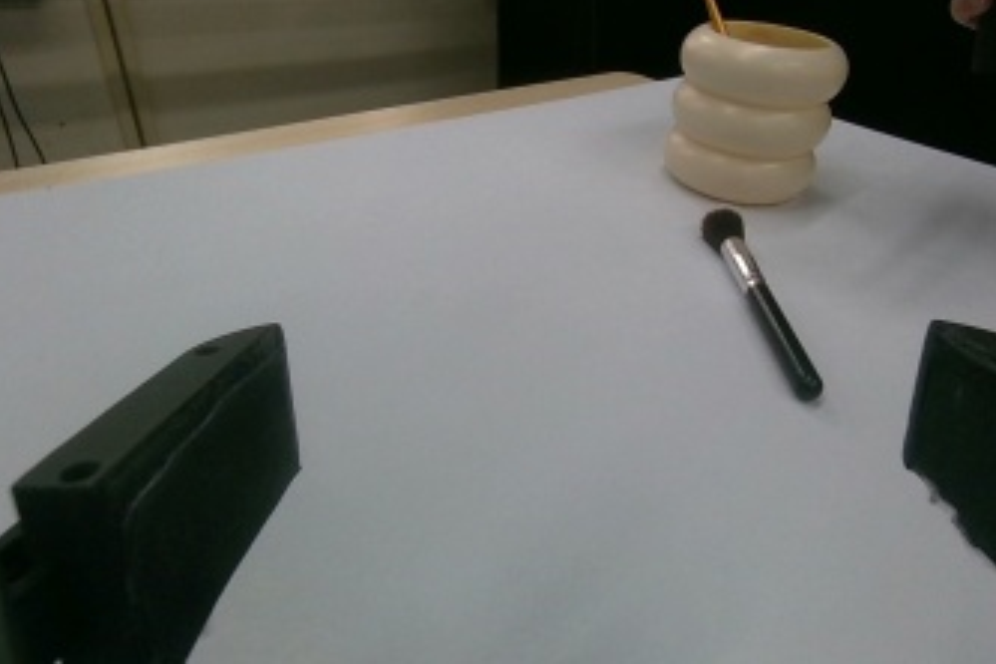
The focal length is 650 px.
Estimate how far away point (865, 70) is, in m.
0.980
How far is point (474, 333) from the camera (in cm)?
28.6
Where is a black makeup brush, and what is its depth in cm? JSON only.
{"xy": [725, 222], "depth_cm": 36.8}
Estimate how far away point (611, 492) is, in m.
0.218
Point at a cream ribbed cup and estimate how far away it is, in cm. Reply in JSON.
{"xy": [767, 73], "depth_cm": 37.6}
